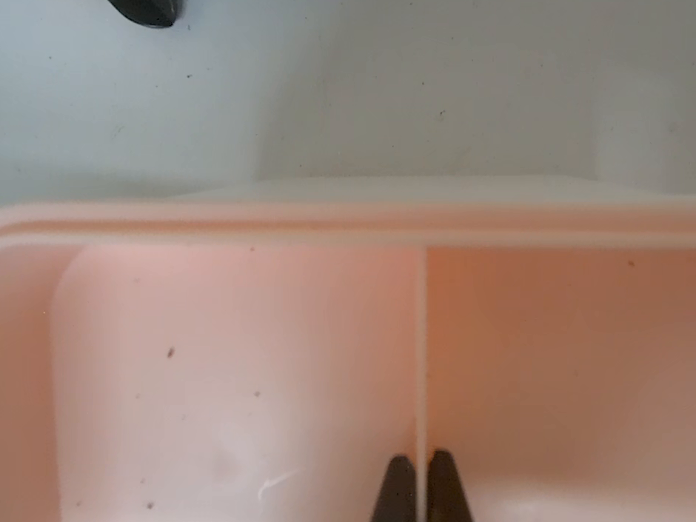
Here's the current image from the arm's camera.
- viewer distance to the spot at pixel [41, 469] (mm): 123
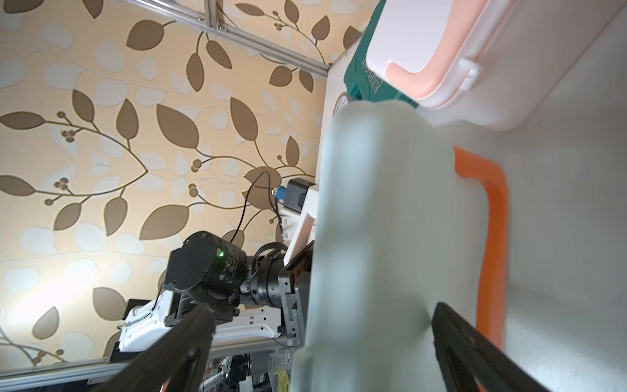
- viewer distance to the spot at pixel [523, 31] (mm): 187
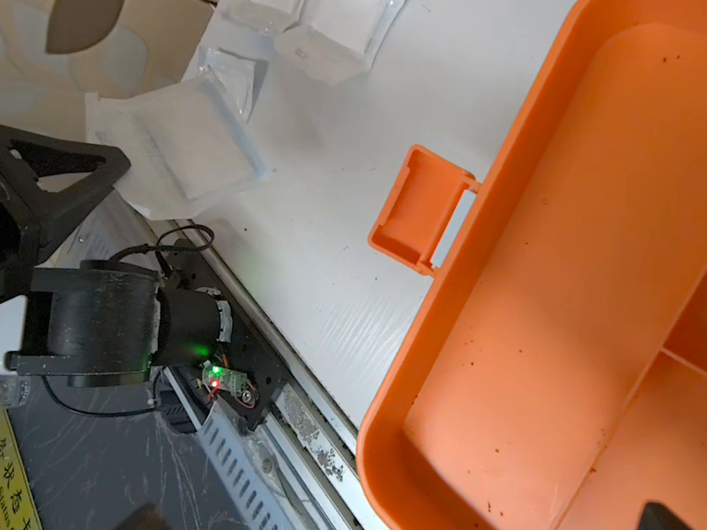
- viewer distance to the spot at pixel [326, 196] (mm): 394
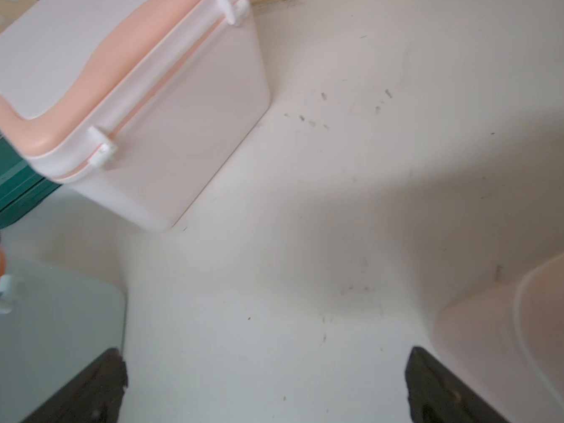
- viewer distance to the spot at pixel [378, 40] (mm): 366
